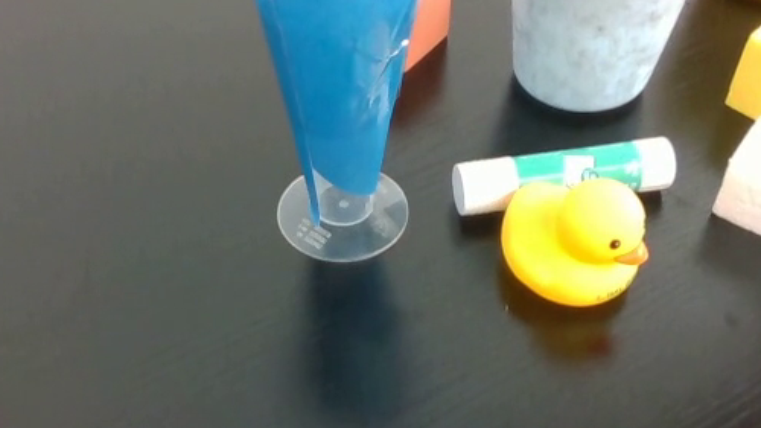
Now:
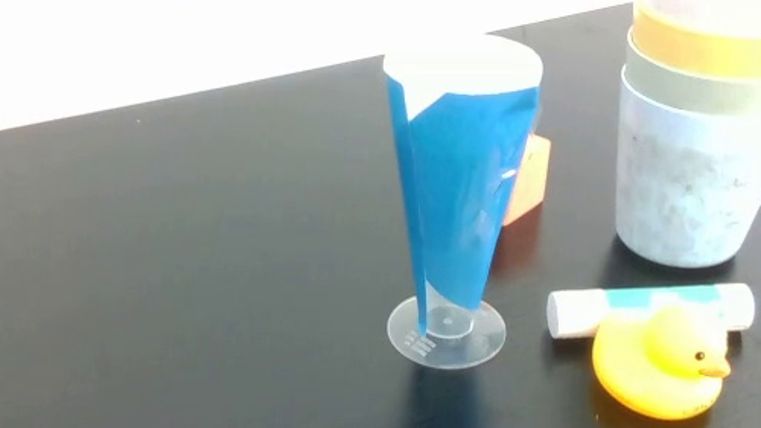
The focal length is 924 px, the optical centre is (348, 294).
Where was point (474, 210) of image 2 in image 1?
[359, 95]
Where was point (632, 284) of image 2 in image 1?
[542, 144]
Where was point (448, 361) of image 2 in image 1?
[346, 253]
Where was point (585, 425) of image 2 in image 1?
[494, 318]
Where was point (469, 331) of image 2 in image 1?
[367, 214]
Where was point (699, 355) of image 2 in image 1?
[614, 243]
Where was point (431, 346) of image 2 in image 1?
[326, 236]
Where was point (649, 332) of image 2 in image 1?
[560, 212]
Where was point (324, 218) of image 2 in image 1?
[201, 79]
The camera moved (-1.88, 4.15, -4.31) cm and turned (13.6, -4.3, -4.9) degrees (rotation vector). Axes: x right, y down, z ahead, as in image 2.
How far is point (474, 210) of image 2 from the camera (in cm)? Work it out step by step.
Match in image 1: (359, 95)
Lens distortion: small
Without the rotation = (359, 95) rotated by (-13.6, 4.3, 4.9) degrees = (435, 321)
Disparity in y = 321 - 210 = 111 px
Pixels from centre = 321 - 294 = 27 px
Depth = (focal length * move down - pixels from centre * move ahead) / disparity = (924 * 4.15 - 27 * (-4.31)) / 111 = (3834.6 - (-116.37)) / 111 = 3950.97 / 111 = 35.6 cm
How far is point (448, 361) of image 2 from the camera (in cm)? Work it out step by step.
Match in image 1: (346, 253)
Lens distortion: small
Without the rotation = (346, 253) rotated by (-13.6, 4.3, 4.9) degrees = (410, 478)
Disparity in y = 478 - 361 = 117 px
Pixels from centre = 478 - 294 = 184 px
Depth = (focal length * move down - pixels from centre * move ahead) / disparity = (924 * 4.15 - 184 * (-4.31)) / 117 = (3834.6 - (-793.04)) / 117 = 4627.64 / 117 = 39.6 cm
